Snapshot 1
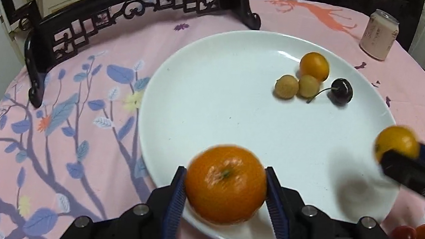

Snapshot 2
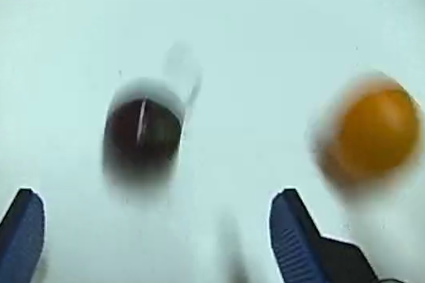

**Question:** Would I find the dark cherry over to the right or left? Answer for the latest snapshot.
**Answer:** left

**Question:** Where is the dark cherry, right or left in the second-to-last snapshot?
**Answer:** right

